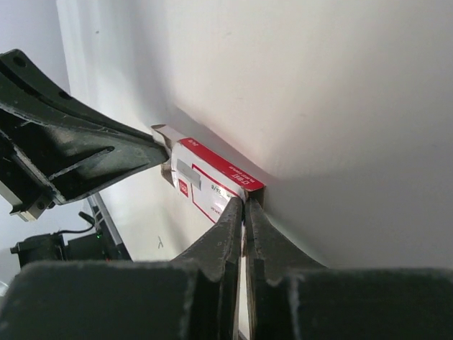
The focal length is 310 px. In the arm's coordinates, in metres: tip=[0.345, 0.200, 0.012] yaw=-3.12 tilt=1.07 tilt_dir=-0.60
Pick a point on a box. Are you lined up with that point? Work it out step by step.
Box: at (216, 178)
Where the gripper would land, going straight down: (254, 199)
Gap right in the image ≈ -0.018 m
Gap up in the image ≈ 0.008 m
Image right, in the arm's axes = (cos(yaw), sin(yaw)) = (cos(-3.12), sin(-3.12)) = (-1.000, -0.022)
Image up, in the arm's axes = (-sin(yaw), cos(yaw)) = (0.022, -1.000)
Move = gap right · image right + gap up · image up = -0.018 · (-1.000, -0.022) + 0.008 · (0.022, -1.000) = (0.018, -0.008) m
Goal = tip + move = (0.345, 0.200) + (0.018, -0.008) = (0.363, 0.192) m
Distance to move = √(0.018² + (-0.008)²) = 0.01970 m
Lined up (within 0.02 m)? 0.01970 < 0.02, so yes
